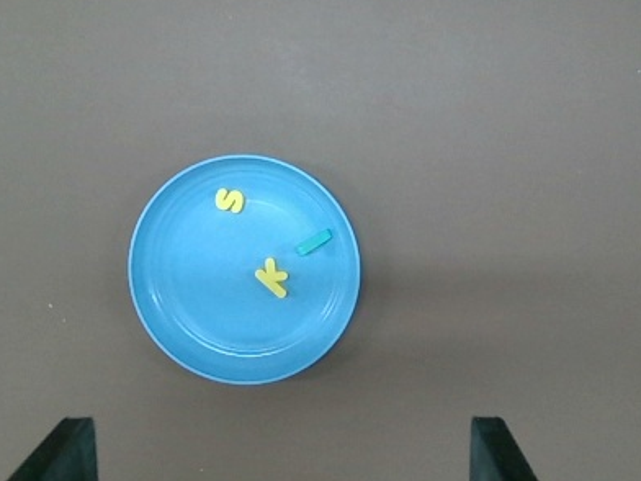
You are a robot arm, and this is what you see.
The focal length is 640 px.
Prompt: is the gripper right of the blue plate at x=216, y=319
Return a boolean.
Response: true

Prompt: Does the TCP fall short of the blue plate at x=216, y=319 after 200 mm along its heading? Return a boolean.
Response: true

